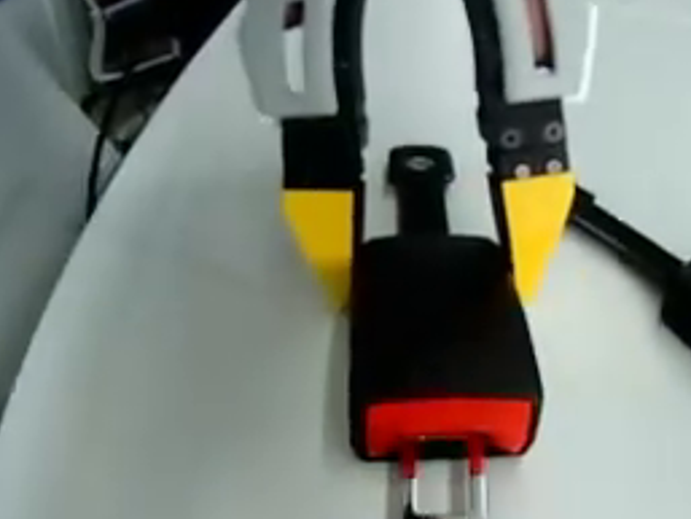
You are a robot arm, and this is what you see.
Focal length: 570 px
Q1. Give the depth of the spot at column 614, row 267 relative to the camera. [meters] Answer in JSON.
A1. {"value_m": 0.199}

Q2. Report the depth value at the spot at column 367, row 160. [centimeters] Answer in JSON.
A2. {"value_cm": 26.3}

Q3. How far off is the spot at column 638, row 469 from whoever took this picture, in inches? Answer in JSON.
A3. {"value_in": 5.4}

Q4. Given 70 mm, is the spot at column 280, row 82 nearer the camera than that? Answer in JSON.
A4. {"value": false}

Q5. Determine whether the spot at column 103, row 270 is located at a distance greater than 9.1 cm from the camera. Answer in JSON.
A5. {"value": true}

